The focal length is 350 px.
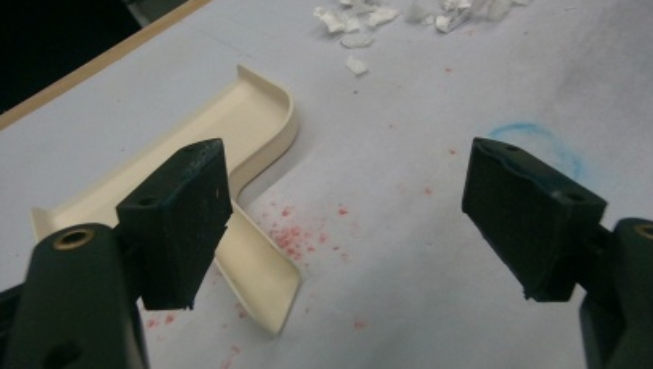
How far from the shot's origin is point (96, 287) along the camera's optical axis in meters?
0.060

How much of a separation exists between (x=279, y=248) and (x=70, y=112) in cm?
28.6

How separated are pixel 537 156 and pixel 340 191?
10.4 centimetres

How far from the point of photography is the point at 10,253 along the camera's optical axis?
23.2 cm

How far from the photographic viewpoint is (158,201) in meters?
0.075

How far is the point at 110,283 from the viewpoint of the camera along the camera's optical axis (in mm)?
61

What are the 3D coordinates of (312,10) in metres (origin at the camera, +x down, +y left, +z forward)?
(-0.167, 0.013, 0.330)

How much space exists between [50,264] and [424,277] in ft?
0.437

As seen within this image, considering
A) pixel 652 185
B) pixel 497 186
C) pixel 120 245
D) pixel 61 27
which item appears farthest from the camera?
pixel 61 27

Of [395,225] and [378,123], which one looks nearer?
[395,225]

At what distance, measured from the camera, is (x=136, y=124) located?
287 mm

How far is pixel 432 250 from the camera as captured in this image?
0.160m

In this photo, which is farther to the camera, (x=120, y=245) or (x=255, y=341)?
(x=255, y=341)

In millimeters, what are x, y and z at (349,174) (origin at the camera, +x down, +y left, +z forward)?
(-6, -13, 199)

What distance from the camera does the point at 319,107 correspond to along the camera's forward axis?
24.1 centimetres

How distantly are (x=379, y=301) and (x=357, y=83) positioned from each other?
155 mm

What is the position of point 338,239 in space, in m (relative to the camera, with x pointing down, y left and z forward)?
(0.028, -0.006, 0.176)

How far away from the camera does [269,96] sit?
249 mm

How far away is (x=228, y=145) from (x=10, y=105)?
1.767 m

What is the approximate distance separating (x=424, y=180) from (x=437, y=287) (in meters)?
0.058

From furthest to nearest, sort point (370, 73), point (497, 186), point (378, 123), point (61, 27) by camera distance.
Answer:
point (61, 27)
point (370, 73)
point (378, 123)
point (497, 186)

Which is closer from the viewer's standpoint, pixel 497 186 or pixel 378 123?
pixel 497 186

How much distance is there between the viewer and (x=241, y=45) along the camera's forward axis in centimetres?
32.4
